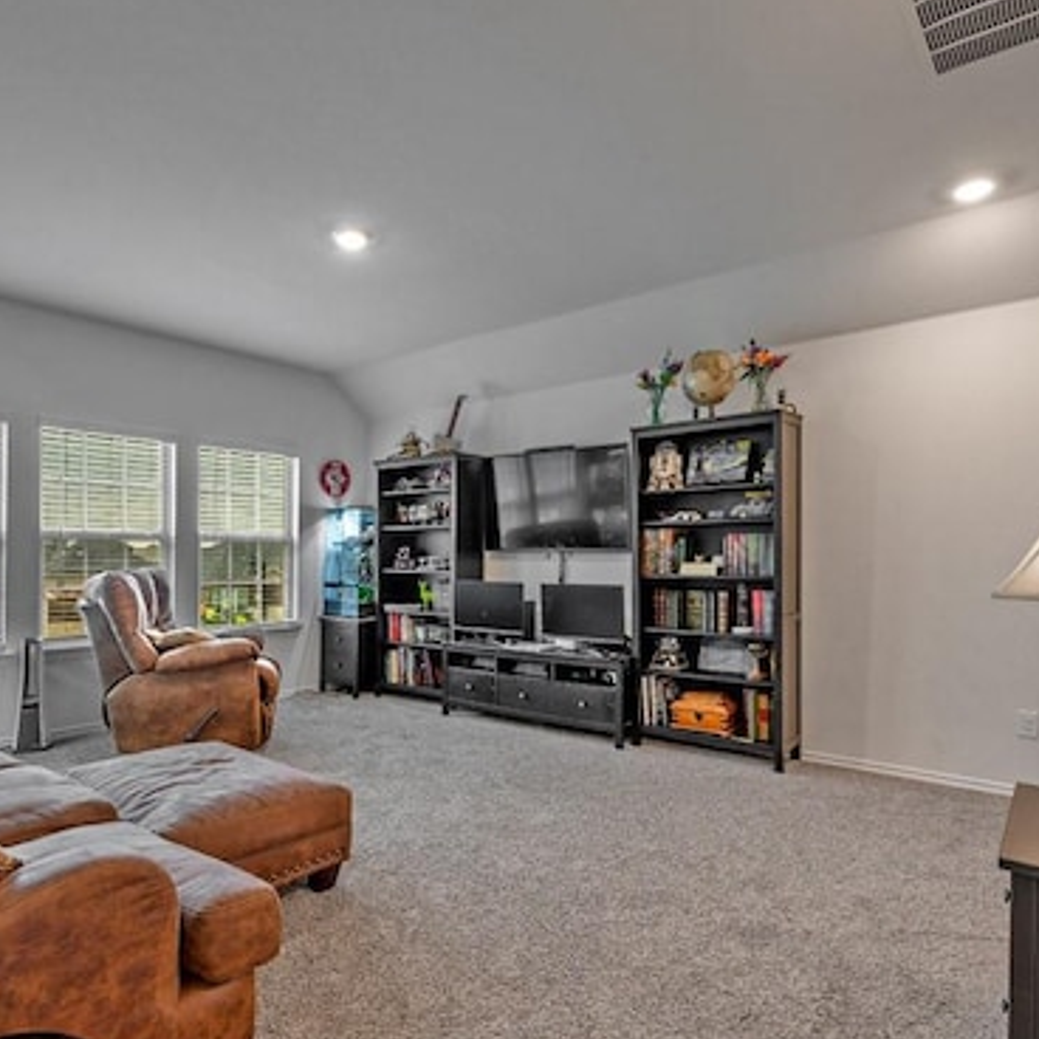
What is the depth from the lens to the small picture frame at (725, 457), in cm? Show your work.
Edge pixels: (687, 463), (751, 459)
Physical size across the line of sight: about 37.7 cm
Size in the image = sqrt((751 - 687)^2 + (463 - 459)^2) = 64 px
Focal length: about 780 px
Distance = focal length * physical size / size in the image = 780 * 37.7 / 64 = 459.5 cm
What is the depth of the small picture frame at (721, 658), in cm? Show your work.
Edge pixels: (698, 652), (752, 661)
Physical size across the line of sight: about 32.3 cm
Size in the image = sqrt((752 - 698)^2 + (661 - 652)^2) = 55 px
Distance = focal length * physical size / size in the image = 780 * 32.3 / 55 = 458.1 cm
